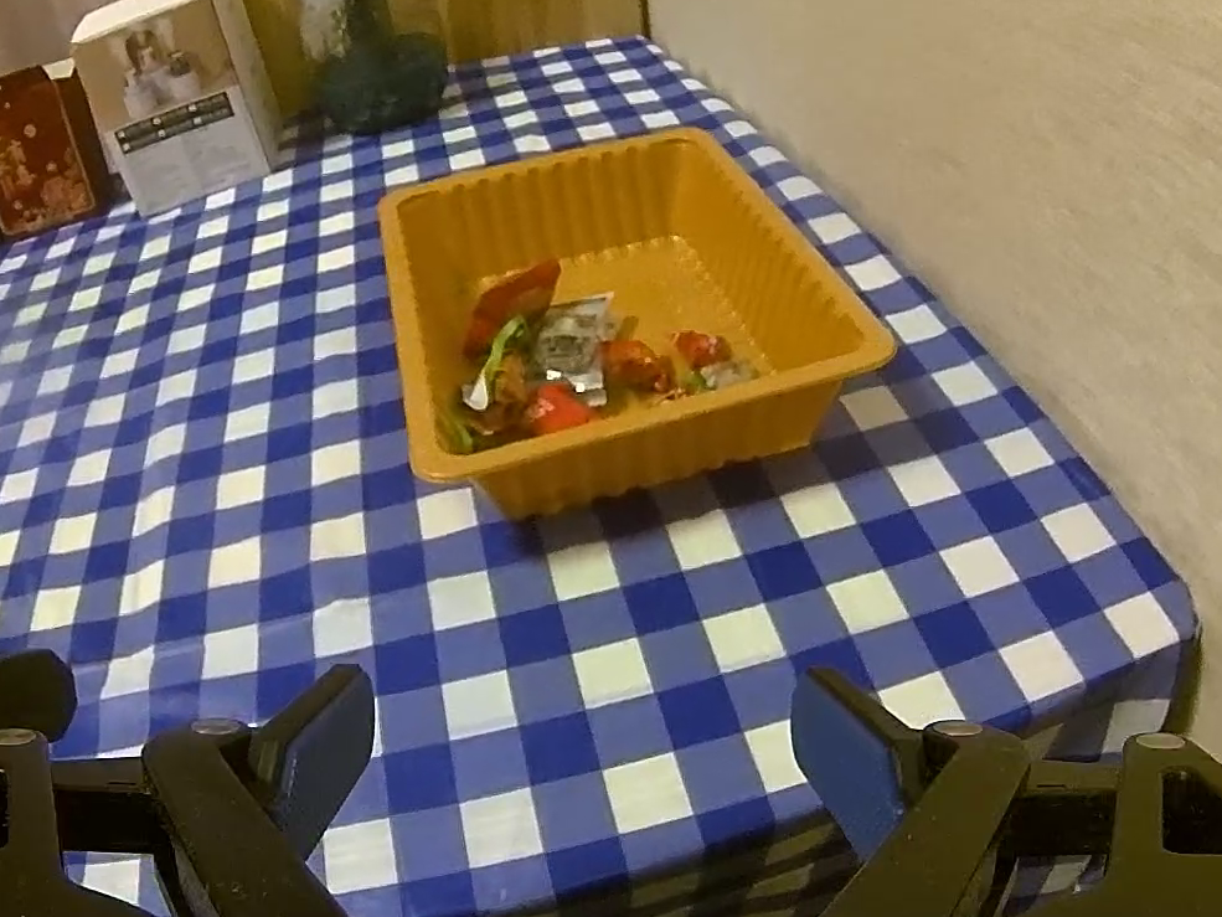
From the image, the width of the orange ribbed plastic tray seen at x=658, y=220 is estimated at 21 cm.
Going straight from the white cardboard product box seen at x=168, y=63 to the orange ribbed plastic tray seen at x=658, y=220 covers 44 cm.
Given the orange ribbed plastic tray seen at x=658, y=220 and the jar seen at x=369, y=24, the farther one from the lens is the jar.
